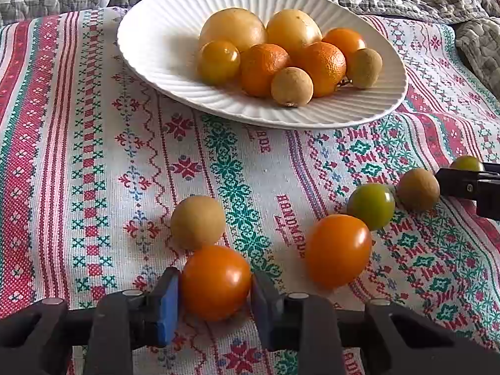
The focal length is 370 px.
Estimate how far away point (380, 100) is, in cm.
21.7
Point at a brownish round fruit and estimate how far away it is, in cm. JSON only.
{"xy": [417, 189], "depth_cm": 20.1}
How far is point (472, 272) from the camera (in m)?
0.178
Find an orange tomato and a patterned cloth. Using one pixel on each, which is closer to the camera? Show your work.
Orange tomato: at (216, 277), depth ~ 14.2 cm
Patterned cloth: at (3, 169), depth ~ 19.0 cm
Compare the depths: 14.2 < 19.0
Answer: orange tomato
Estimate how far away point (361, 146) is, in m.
0.235
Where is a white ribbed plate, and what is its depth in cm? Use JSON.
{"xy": [158, 33], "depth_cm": 26.0}
